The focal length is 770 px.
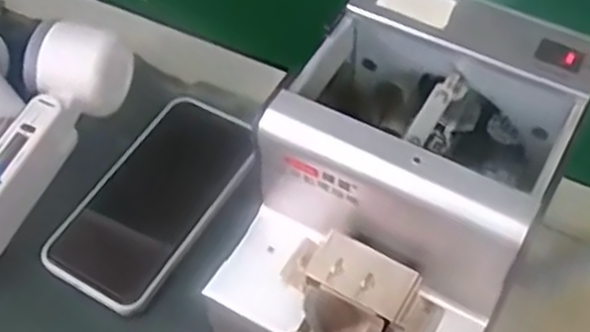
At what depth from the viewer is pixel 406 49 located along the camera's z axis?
0.385 metres

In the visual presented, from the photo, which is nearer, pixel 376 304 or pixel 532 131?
pixel 376 304

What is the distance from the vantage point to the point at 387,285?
1.099ft

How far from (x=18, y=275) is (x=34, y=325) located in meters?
0.031

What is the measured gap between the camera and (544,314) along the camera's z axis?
1.401 ft

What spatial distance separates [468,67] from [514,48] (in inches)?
0.97

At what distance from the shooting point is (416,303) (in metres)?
0.347

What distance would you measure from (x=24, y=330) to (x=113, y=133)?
13.7cm

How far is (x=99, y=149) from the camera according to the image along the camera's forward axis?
50.9 centimetres

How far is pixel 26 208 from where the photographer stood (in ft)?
1.535

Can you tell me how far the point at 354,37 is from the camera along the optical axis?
0.391 meters

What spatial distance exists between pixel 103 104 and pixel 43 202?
74 mm

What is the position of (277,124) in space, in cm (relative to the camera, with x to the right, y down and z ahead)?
(-0.7, -1.8, 33.5)

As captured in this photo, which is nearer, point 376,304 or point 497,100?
point 376,304

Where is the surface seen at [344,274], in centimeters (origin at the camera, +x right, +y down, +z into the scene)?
(2.2, 4.7, 33.8)

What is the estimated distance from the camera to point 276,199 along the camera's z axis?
37.2cm

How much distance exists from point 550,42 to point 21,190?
308 millimetres

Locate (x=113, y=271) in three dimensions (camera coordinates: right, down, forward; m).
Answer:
(-0.141, 0.082, 0.600)

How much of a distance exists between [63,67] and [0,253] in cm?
12.1

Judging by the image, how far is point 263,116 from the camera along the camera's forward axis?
1.092 ft
